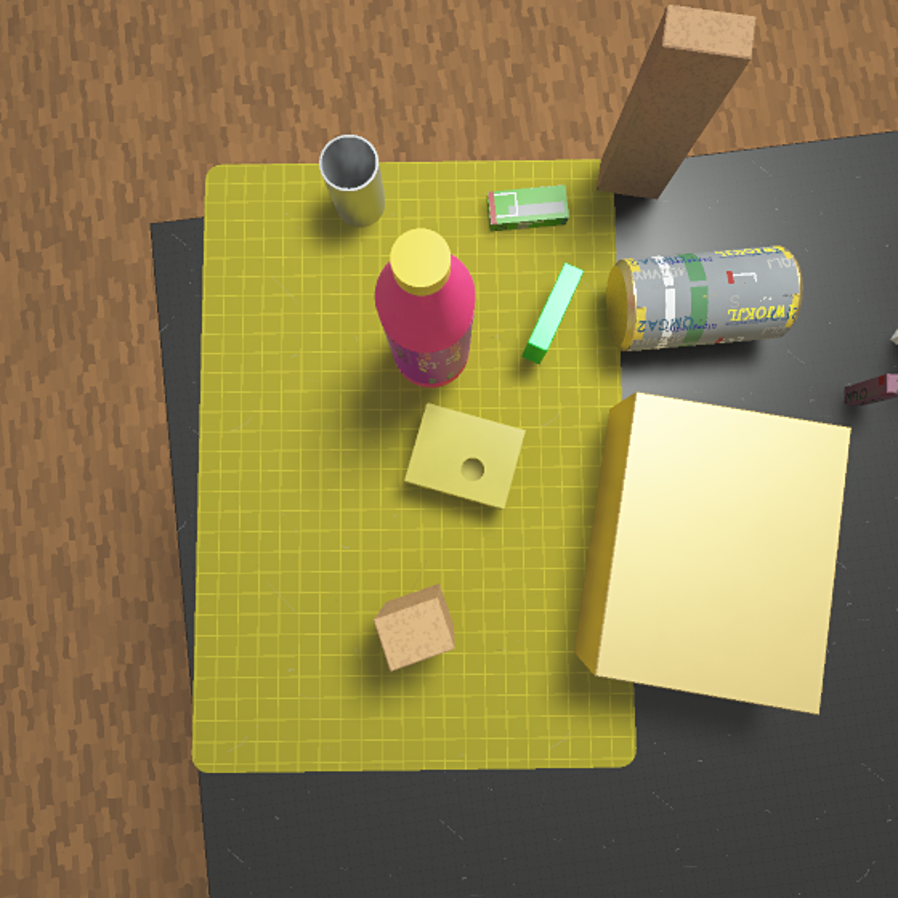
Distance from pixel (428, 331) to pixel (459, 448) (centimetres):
12.6 cm
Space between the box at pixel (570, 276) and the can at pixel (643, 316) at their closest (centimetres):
2.3 cm
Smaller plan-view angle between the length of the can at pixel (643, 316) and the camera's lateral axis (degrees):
5°
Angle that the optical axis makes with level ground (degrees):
85°
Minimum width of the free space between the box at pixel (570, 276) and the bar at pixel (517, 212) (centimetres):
4.6 cm
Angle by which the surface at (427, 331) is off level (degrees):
66°
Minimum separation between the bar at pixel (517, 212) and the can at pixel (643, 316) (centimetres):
5.6 cm
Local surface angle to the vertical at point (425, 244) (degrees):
90°
